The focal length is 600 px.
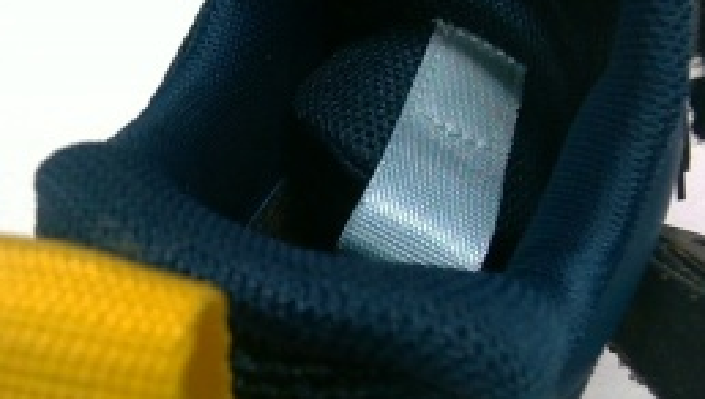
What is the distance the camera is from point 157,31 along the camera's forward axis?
20.7cm

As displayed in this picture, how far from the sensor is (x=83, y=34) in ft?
0.683

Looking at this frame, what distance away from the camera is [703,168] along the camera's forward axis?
16.6 cm

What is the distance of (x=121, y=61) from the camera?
200mm

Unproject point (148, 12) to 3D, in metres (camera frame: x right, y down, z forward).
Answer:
(-0.074, -0.068, 0.212)

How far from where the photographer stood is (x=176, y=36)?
0.204 m

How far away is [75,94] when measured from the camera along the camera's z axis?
0.192m

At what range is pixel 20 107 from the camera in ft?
0.624

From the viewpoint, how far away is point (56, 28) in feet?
0.691

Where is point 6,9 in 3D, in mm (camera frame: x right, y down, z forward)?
(-131, -72, 218)

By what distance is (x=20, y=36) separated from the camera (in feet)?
0.687
